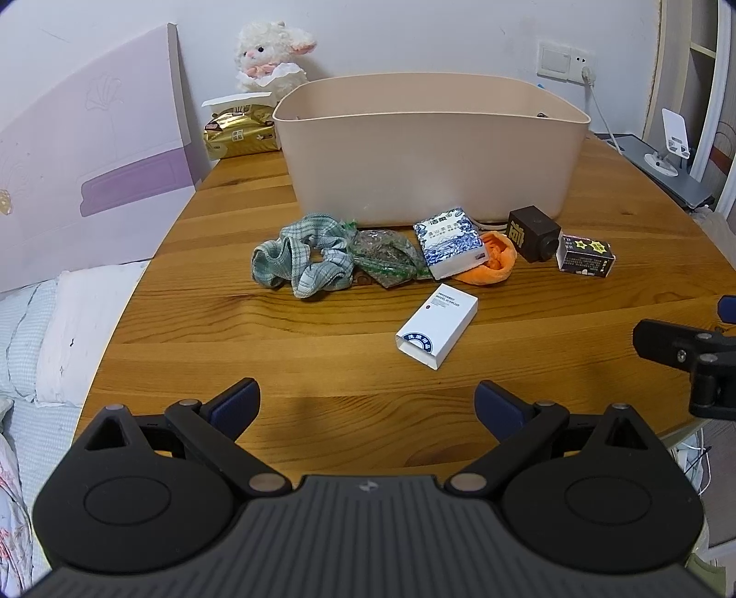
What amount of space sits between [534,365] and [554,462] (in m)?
0.170

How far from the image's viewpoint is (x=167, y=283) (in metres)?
0.303

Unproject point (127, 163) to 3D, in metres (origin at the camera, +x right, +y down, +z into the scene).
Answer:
(-0.554, -0.310, 0.598)

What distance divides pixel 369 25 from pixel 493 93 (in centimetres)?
36.1

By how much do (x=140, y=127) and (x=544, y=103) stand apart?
2.485ft

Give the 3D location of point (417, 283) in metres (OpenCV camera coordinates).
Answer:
(0.039, -0.013, 0.277)

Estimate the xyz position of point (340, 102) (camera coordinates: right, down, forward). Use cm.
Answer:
(-3.8, -25.8, 39.8)

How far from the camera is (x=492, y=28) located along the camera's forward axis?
533 mm

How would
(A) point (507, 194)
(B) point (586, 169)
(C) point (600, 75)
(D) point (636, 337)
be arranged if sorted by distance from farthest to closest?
1. (C) point (600, 75)
2. (B) point (586, 169)
3. (A) point (507, 194)
4. (D) point (636, 337)

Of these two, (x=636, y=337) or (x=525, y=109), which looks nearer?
(x=636, y=337)

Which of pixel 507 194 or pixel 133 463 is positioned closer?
pixel 133 463

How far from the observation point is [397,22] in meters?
0.534

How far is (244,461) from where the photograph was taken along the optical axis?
0.219 ft

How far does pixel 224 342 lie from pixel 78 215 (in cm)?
81.4

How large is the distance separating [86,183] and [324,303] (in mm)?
806

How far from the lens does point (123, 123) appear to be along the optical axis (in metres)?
0.542

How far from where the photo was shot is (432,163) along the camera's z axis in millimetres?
267

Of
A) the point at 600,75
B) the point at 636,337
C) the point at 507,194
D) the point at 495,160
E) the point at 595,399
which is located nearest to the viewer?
the point at 636,337

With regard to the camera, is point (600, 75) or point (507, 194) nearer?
point (507, 194)

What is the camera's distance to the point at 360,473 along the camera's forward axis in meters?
0.176

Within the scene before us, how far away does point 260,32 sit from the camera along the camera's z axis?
459 mm

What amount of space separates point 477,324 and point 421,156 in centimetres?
14.2

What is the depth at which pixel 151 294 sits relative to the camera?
0.295 meters
